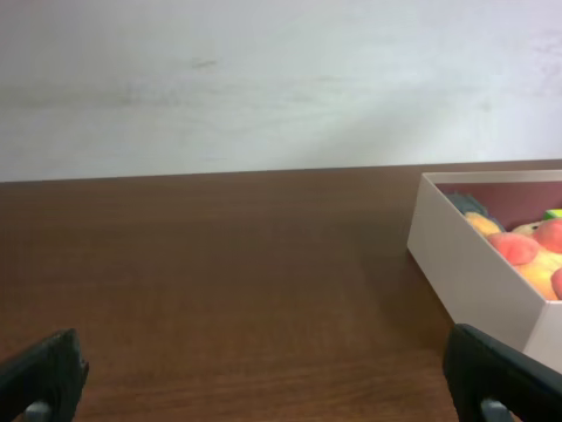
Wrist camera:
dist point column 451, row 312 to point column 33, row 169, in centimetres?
About 60.6 centimetres
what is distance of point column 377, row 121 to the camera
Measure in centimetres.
About 61.2 centimetres
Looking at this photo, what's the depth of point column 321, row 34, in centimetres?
About 53.8 centimetres
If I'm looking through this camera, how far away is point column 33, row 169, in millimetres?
About 576 millimetres
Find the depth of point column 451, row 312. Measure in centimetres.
About 34.0 centimetres
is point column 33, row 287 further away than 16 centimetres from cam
Yes
